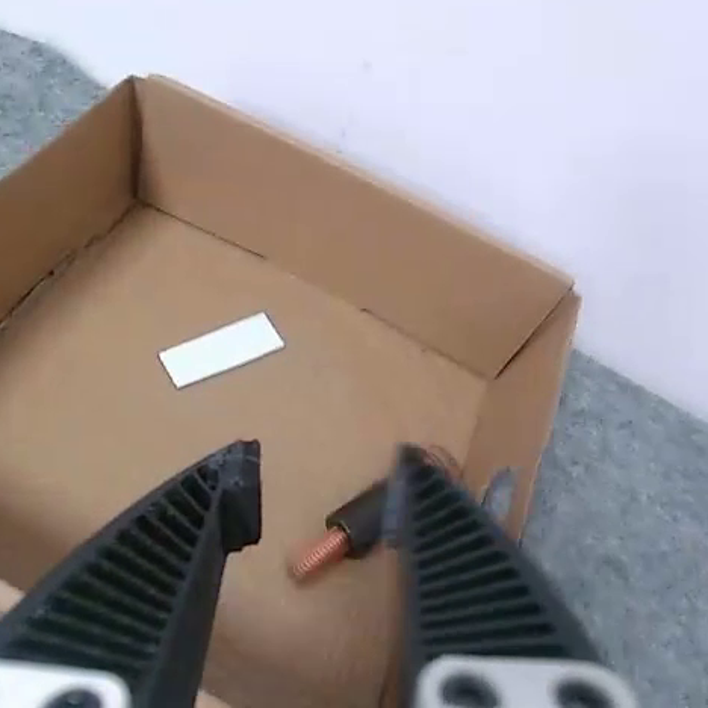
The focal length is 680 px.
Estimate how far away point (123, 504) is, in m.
0.23
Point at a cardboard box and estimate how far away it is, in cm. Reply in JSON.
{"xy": [316, 241], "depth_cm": 28.7}
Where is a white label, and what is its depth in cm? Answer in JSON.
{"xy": [220, 350], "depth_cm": 27.6}
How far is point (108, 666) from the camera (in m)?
0.08
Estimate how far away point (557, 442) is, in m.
0.30
